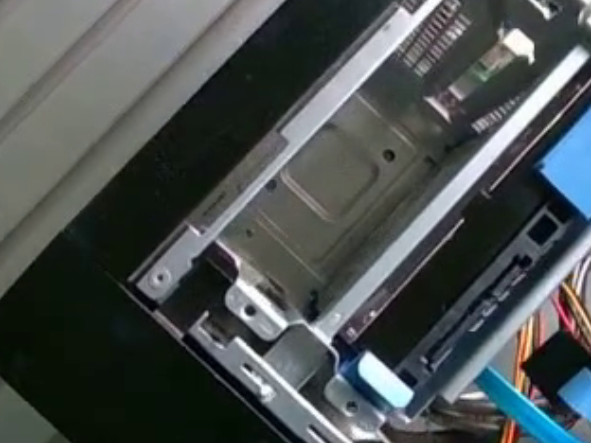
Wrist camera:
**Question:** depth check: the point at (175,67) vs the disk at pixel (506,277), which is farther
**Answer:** the point at (175,67)

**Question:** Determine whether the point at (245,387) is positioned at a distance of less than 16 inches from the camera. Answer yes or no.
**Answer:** yes

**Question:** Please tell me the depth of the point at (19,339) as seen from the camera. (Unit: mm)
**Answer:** ~174 millimeters

